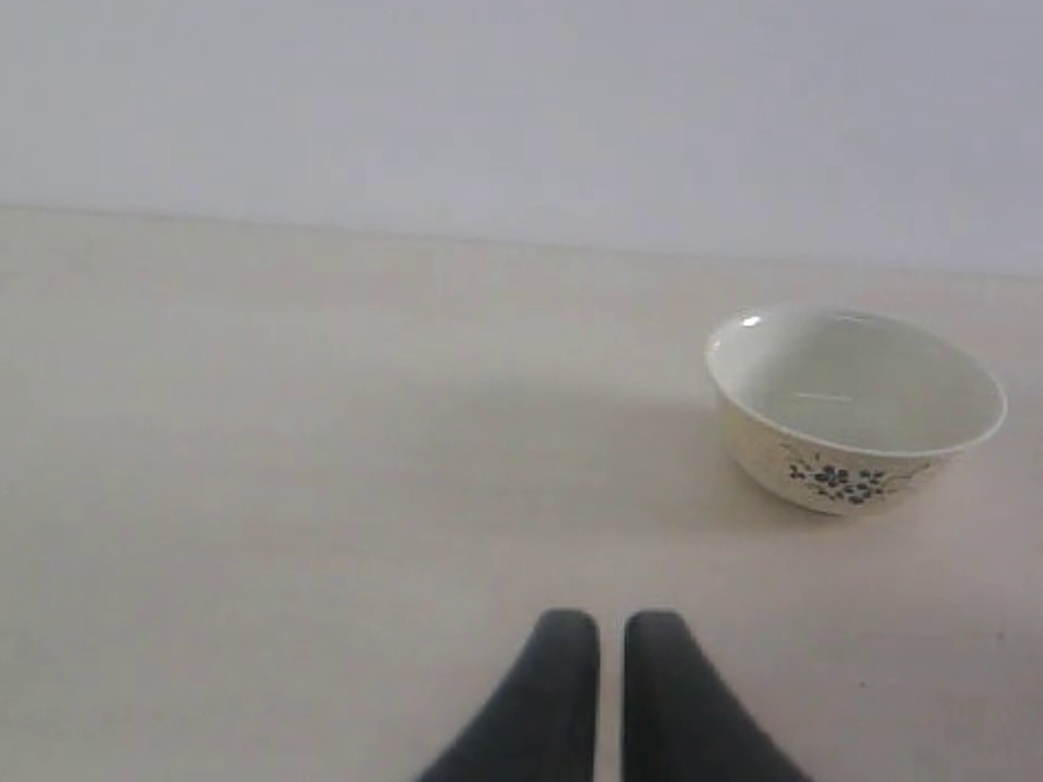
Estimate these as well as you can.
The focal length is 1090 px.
Width of the white bowl please. Answer in inches.
I'd put it at 4.5 inches.
Could you estimate how far the white bowl is from the camera (inches)?
The white bowl sits about 20.4 inches away.
